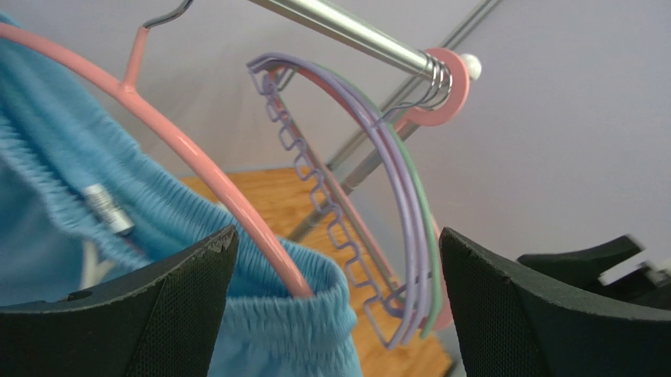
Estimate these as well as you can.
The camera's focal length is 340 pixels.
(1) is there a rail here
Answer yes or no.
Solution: Yes
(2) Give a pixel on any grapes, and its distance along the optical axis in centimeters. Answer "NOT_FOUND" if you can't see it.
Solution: NOT_FOUND
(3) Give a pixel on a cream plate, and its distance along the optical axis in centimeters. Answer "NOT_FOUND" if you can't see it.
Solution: NOT_FOUND
